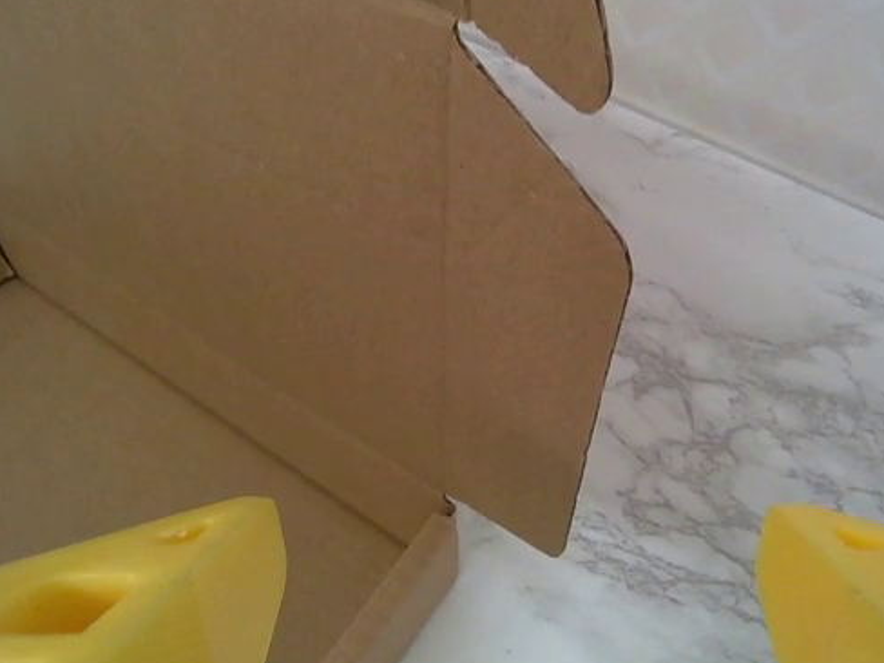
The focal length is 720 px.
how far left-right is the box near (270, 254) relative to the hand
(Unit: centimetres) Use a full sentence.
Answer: Relative to the jaws, the side-to-side position of the box near (270, 254) is 7.2 centimetres left.
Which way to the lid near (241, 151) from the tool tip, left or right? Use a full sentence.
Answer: From the hand's current position, the lid near (241, 151) is to the left.
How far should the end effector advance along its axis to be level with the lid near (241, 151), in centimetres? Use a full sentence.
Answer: In the pointing direction, the distance still to close between the jaws and the lid near (241, 151) is 10.7 centimetres.
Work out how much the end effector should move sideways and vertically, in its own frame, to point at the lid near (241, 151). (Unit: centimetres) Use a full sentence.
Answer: The in-plane displacement from the gripper axis to the lid near (241, 151) amounts to 7.3 centimetres left and 2.1 centimetres up.
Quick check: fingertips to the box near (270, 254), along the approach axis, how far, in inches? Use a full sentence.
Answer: Looking down the gripper's axis, the fingertips are behind the box near (270, 254) by 4.5 inches.
